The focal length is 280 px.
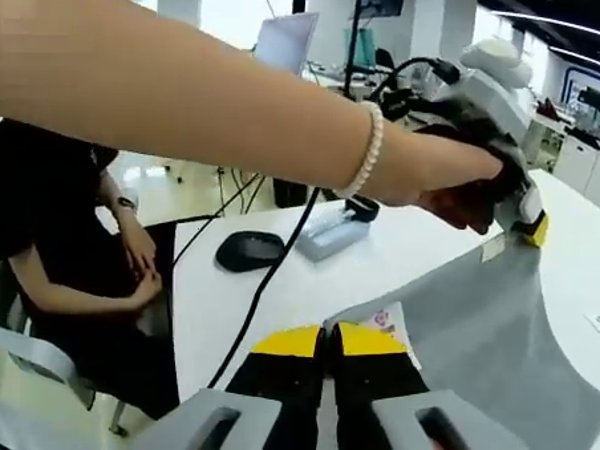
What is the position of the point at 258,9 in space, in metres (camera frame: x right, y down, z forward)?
(-0.737, -3.363, 3.454)

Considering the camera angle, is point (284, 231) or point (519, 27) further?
point (519, 27)

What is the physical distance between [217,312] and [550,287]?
0.53 meters

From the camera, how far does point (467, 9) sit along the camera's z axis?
280.8cm

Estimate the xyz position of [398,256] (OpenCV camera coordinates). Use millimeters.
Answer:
(153, 52, 419)

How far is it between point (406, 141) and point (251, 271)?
302mm

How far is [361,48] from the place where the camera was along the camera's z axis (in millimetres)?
1420

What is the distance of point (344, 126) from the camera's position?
0.14 meters

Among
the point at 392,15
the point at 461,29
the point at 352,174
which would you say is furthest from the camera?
the point at 461,29

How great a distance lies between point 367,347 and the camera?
88 millimetres

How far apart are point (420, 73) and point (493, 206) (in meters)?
4.08

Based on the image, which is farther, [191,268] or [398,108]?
[191,268]

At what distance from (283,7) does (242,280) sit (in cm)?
472.0

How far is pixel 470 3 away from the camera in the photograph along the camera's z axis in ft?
9.00

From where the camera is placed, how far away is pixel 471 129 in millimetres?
175

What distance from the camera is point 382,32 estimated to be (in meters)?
3.70

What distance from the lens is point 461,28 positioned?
299.6 centimetres
